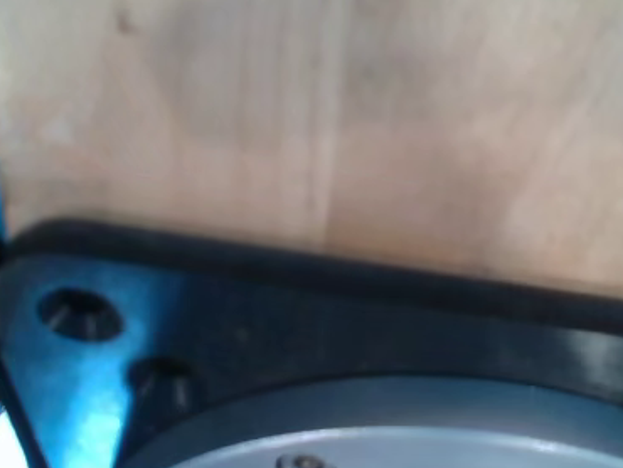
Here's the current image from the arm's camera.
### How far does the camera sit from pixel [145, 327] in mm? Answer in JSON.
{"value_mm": 134}

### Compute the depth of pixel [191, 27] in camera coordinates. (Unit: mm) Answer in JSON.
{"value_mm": 105}

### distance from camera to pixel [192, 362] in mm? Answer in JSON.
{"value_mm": 138}

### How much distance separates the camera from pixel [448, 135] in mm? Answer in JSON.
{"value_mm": 110}

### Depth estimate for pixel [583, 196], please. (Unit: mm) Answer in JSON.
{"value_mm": 114}

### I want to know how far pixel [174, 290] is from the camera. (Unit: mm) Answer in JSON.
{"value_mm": 128}

